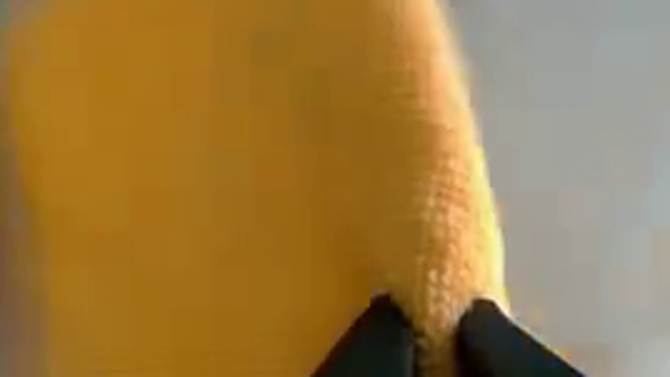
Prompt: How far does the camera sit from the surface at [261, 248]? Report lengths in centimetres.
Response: 12cm

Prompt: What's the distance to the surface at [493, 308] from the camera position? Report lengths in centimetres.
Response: 10cm

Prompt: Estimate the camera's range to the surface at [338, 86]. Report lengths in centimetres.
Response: 11cm

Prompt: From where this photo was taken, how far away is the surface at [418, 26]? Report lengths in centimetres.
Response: 11cm

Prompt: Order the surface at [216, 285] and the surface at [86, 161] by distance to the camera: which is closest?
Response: the surface at [216, 285]

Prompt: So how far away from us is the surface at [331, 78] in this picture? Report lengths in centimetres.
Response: 12cm

